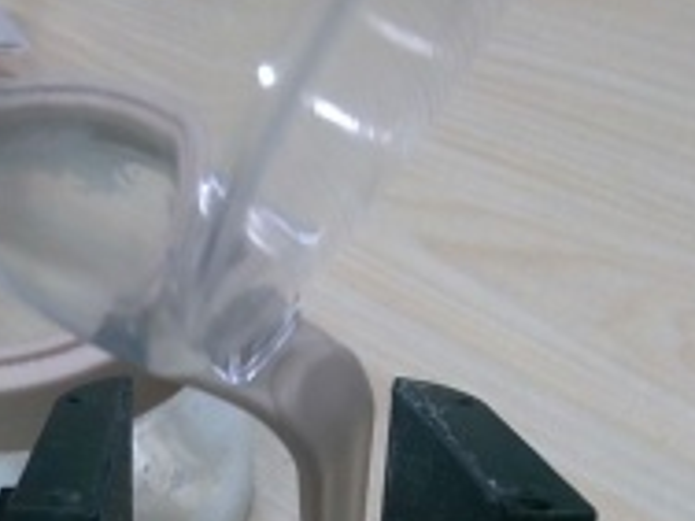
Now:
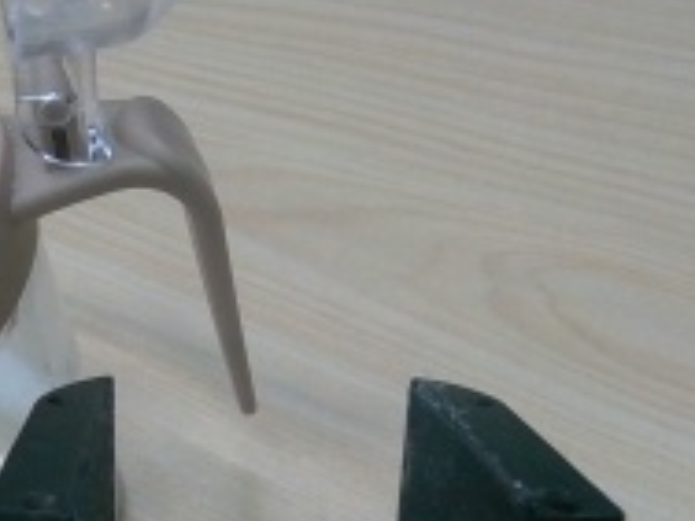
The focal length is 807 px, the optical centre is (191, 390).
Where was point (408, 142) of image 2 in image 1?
[604, 196]
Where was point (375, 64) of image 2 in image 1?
[570, 116]
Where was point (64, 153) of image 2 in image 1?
moved
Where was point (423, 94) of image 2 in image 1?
[617, 150]
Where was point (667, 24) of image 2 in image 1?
out of view
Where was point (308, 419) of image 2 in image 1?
hidden
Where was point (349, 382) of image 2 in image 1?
[554, 413]
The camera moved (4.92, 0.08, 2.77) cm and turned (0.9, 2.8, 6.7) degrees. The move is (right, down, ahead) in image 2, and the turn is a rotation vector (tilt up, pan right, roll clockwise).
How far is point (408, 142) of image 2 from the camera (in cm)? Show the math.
Match in image 1: (604, 196)
Lens distortion: small
Corrected for the turn = (604, 196) rotated by (-0.9, -2.8, -6.7) degrees = (530, 170)
Parallax in x = 530 - 408 = 122 px
Pixels from centre = 530 - 191 = 339 px
Depth = (focal length * move right - pixels from centre * move ahead) / parallax = (807 * 4.92 - 339 * 2.77) / 122 = (3970.44 - 939.03) / 122 = 3031.41 / 122 = 24.8 cm
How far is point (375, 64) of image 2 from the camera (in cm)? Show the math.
Match in image 1: (570, 116)
Lens distortion: small
Corrected for the turn = (570, 116) rotated by (-0.9, -2.8, -6.7) degrees = (488, 97)
Parallax in x = 488 - 375 = 113 px
Pixels from centre = 488 - 191 = 297 px
Depth = (focal length * move right - pixels from centre * move ahead) / parallax = (807 * 4.92 - 297 * 2.77) / 113 = (3970.44 - 822.69) / 113 = 3147.75 / 113 = 27.9 cm
